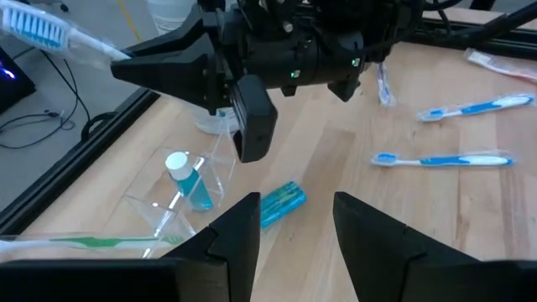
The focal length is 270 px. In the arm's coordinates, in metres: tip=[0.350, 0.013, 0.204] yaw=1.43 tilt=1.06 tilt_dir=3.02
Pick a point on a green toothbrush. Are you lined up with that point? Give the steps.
Green toothbrush: pixel (88, 242)
Going straight down, the gripper lands: below the image
Gap right in the image ≈ -0.167 m
Gap up in the image ≈ 0.034 m
Image right, in the arm's axes = (cos(yaw), sin(yaw)) = (cos(1.43), sin(1.43)) = (0.140, 0.990)
Image up, in the arm's axes = (-sin(yaw), cos(yaw)) = (-0.990, 0.140)
Move = gap right * image right + gap up * image up = -0.167 * (0.140, 0.990) + 0.034 * (-0.990, 0.140) = (-0.057, -0.161) m
Target = tip + move = (0.350, 0.013) + (-0.057, -0.161) = (0.293, -0.148) m
Length of the move = sqrt((-0.057)^2 + (-0.161)^2) = 0.171 m
Lined up (within 0.02 m)? 0.171 >= 0.02, so no
